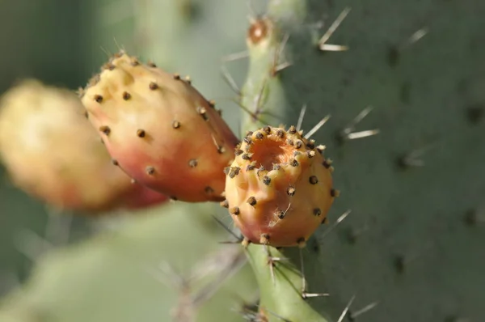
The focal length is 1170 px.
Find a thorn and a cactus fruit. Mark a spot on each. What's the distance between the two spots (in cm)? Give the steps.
Thorn: at (304, 281), depth ≈ 48.2 cm
Cactus fruit: at (160, 129), depth ≈ 46.9 cm
Gap across the image ≈ 8.5 cm
Depth gap = 48.2 - 46.9 = 1.3 cm
Total distance = √(gap across the image² + depth gap²) = √(8.5² + 1.3²) = 8.6 cm
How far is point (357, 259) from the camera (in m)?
0.534
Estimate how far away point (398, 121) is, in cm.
59.2
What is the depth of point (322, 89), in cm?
53.9
